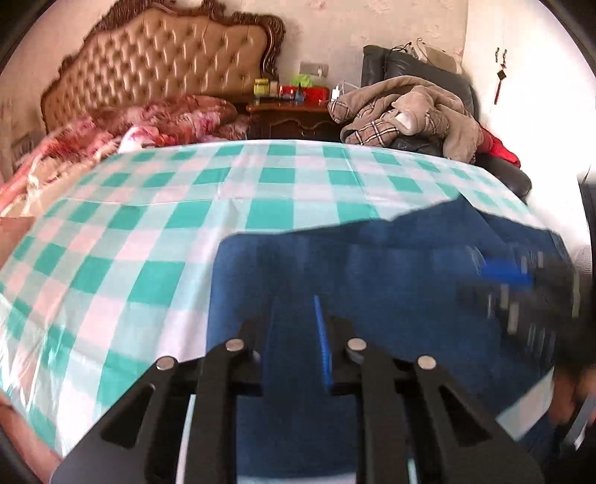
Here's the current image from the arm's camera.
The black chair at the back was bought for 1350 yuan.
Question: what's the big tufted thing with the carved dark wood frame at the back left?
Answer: a bed headboard

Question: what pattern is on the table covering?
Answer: It has a green and white check pattern.

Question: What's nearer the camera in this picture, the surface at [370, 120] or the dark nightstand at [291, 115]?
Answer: the surface at [370, 120]

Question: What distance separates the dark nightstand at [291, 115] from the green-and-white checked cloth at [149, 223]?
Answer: approximately 89.4 centimetres

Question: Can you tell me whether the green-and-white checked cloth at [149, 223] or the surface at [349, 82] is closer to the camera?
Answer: the green-and-white checked cloth at [149, 223]

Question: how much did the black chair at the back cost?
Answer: 1350 yuan

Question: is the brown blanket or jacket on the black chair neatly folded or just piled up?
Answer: piled up

